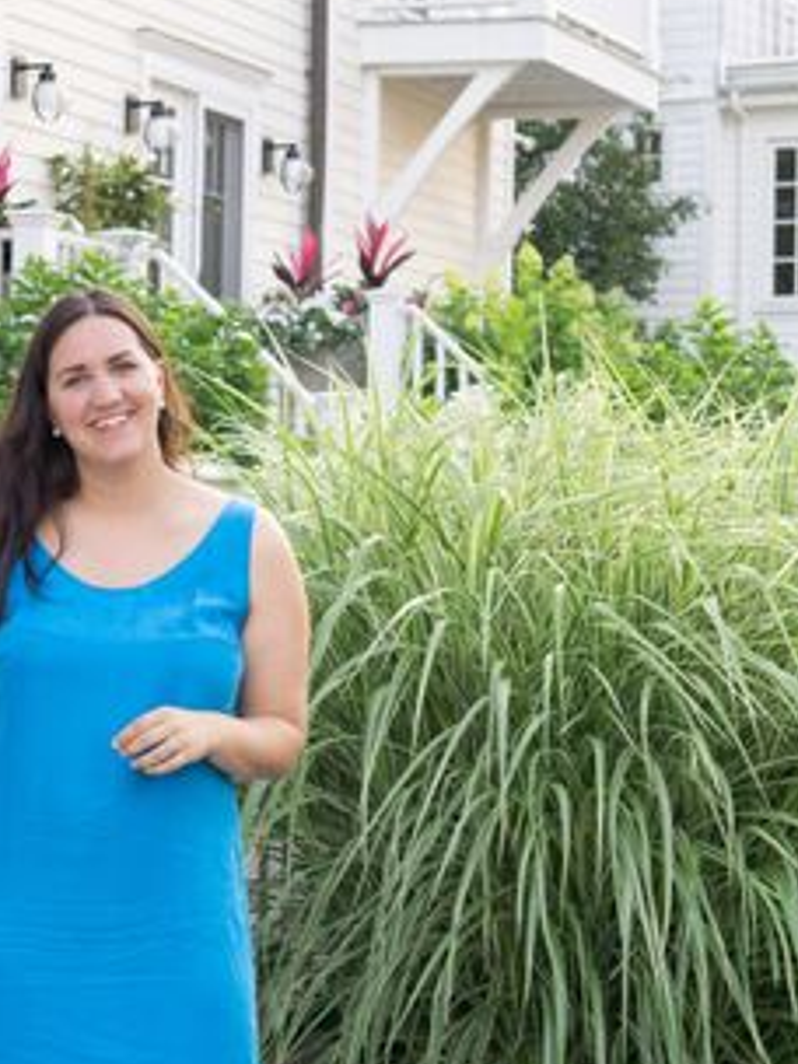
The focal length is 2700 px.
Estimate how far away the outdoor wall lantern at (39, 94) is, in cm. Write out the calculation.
Opposite edges: (46, 59), (46, 123)
Physical size ≈ 30.8 cm
Size in the image = 123 - 59 = 64 px
Distance from the camera = focal length × physical size / size in the image = 2700 × 30.8 / 64 = 1299.4 cm
